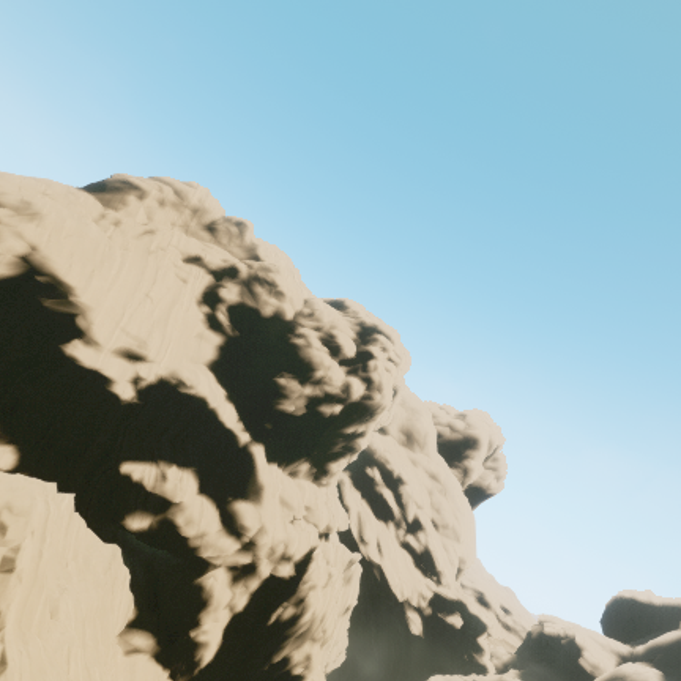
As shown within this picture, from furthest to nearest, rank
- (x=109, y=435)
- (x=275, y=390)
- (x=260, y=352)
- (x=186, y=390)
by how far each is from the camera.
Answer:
(x=260, y=352) > (x=275, y=390) > (x=186, y=390) > (x=109, y=435)

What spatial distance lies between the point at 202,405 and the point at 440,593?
3690 cm

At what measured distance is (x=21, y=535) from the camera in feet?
68.6

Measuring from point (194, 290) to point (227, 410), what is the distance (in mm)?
11628

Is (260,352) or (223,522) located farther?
(260,352)

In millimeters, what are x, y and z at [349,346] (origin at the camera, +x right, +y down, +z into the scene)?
(932, 555, 46136)

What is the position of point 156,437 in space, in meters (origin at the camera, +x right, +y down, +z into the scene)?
(-12.77, 6.86, 36.38)

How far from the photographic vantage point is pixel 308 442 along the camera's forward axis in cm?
4275

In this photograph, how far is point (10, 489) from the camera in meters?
23.3

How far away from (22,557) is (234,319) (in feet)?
89.5

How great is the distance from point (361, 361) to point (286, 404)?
9171 mm

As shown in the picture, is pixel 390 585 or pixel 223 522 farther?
pixel 390 585

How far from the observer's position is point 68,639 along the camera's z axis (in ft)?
67.7

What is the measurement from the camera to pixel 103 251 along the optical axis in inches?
1455

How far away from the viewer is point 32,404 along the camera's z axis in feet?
108

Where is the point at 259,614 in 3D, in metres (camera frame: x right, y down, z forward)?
(-5.47, 18.86, 35.04)

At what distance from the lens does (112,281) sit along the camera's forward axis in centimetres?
3603

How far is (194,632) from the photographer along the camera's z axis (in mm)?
31693

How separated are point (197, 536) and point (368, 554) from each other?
85.7ft

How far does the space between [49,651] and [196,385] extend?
65.1ft

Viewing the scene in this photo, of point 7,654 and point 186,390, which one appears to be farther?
point 186,390

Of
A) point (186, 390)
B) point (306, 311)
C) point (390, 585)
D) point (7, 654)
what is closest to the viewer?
point (7, 654)

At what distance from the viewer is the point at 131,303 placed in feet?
121
